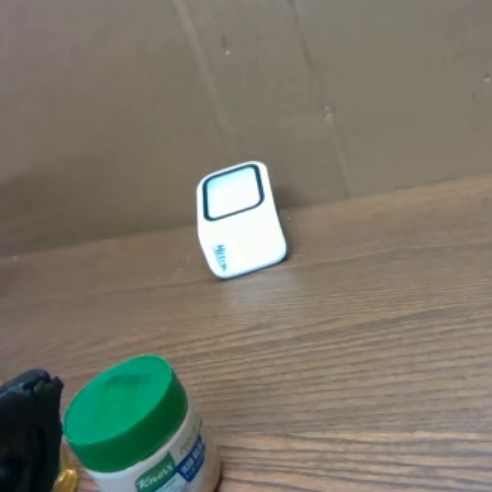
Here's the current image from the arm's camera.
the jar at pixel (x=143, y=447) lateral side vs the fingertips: left
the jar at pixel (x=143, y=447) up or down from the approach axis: down
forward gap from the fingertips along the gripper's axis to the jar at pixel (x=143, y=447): 0.111m
